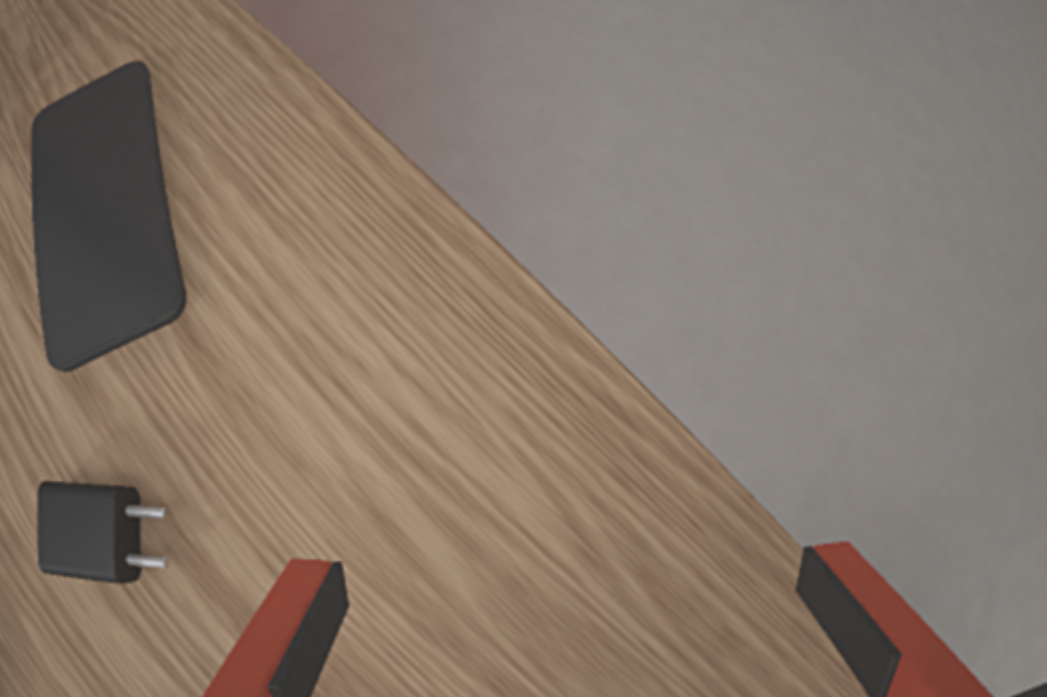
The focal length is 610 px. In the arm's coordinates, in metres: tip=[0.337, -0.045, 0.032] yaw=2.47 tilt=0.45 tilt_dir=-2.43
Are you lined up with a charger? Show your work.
Charger: at (92, 532)
Going straight down, the gripper lands at: (525, 545)
Gap right in the image ≈ -0.165 m
Gap up in the image ≈ -0.002 m
Image right, in the arm's axes = (cos(yaw), sin(yaw)) = (cos(2.47), sin(2.47)) = (-0.783, 0.622)
Image up, in the arm's axes = (-sin(yaw), cos(yaw)) = (-0.622, -0.783)
Move = gap right × image right + gap up × image up = -0.165 × (-0.783, 0.622) + (-0.002) × (-0.622, -0.783) = (0.130, -0.101) m
Target = tip + move = (0.337, -0.045) + (0.130, -0.101) = (0.467, -0.146) m
Distance to move = √(0.130² + (-0.101)²) = 0.165 m
Lined up (within 0.02 m)? 0.165 ≥ 0.02, so no
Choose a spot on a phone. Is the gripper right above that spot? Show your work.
Phone: at (102, 220)
Going straight down, the gripper lands at: (525, 545)
Gap right in the image ≈ -0.190 m
Gap up in the image ≈ 0.131 m
Image right, in the arm's axes = (cos(yaw), sin(yaw)) = (cos(2.47), sin(2.47)) = (-0.783, 0.622)
Image up, in the arm's axes = (-sin(yaw), cos(yaw)) = (-0.622, -0.783)
Move = gap right × image right + gap up × image up = -0.190 × (-0.783, 0.622) + 0.131 × (-0.622, -0.783) = (0.067, -0.221) m
Target = tip + move = (0.337, -0.045) + (0.067, -0.221) = (0.404, -0.266) m
Distance to move = √(0.067² + (-0.221)²) = 0.231 m
Lined up (within 0.02 m)? 0.231 ≥ 0.02, so no
